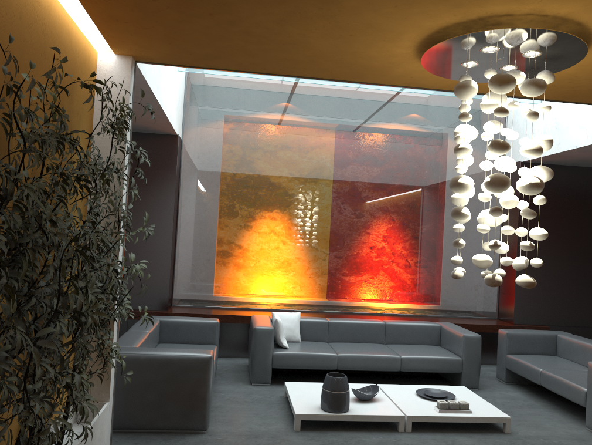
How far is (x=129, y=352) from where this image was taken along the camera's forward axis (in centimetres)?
436

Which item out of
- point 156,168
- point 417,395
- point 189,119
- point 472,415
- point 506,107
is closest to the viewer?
point 506,107

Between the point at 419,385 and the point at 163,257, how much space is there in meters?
3.66

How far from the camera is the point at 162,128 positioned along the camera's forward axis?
265 inches

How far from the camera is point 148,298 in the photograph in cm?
702

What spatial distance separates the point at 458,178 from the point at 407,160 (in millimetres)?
4871

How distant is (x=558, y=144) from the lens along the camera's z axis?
6818mm

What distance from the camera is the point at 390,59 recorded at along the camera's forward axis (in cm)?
370

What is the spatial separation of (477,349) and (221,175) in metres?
4.19

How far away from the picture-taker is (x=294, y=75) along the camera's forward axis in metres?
4.19

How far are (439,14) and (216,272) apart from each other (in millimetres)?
5410

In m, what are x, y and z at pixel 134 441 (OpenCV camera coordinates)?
(-1.29, 1.75, 4.17)

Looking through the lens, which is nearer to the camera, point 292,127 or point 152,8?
point 152,8

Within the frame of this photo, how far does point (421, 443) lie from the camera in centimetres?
445

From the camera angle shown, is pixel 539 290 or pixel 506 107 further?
pixel 539 290

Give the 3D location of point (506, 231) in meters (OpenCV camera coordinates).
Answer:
(1.33, 0.06, 3.28)

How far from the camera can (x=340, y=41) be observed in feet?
11.2

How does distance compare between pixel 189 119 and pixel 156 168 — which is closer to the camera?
pixel 156 168

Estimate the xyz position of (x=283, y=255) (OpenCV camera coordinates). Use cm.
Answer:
(-19, 48, 772)

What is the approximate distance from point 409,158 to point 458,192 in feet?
16.0

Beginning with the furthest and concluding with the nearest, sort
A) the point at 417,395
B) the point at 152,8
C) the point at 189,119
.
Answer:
1. the point at 189,119
2. the point at 417,395
3. the point at 152,8

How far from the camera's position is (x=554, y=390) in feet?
18.1

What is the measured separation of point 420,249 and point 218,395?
3.96 m
